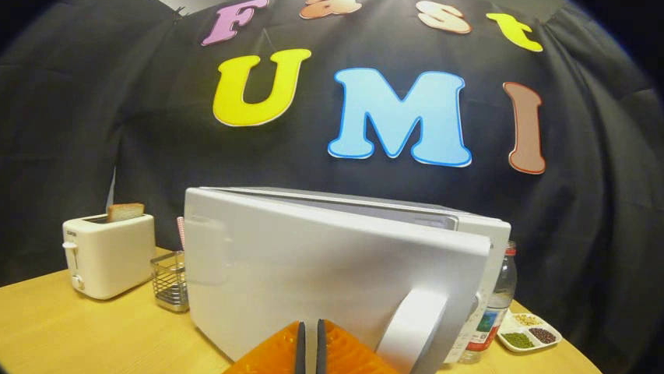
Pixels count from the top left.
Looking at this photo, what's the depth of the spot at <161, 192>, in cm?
69.9 centimetres
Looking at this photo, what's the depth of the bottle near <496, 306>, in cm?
24.0 centimetres
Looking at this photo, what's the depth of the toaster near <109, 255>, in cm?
31.2 centimetres
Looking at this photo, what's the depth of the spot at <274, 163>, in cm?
64.1 centimetres
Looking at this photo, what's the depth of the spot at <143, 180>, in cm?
70.3 centimetres
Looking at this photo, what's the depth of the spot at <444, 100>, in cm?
56.2 centimetres
